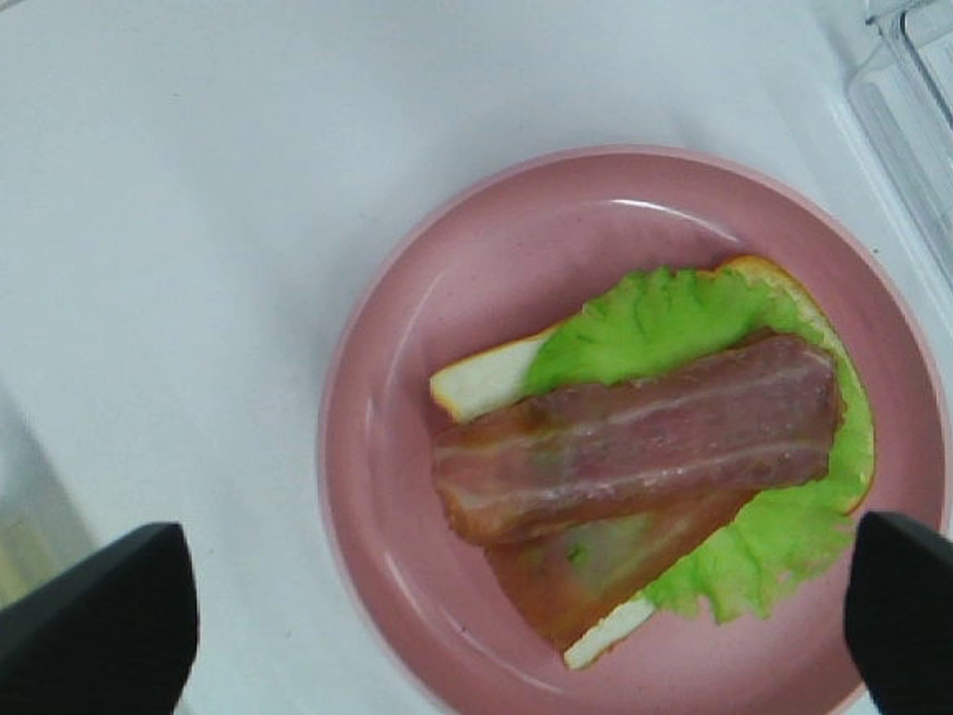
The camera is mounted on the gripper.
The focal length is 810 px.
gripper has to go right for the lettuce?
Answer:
yes
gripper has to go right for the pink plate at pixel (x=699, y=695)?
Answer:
yes
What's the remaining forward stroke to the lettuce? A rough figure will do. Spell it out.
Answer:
sixteen centimetres
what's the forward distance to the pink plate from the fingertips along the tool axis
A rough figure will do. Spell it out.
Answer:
twelve centimetres
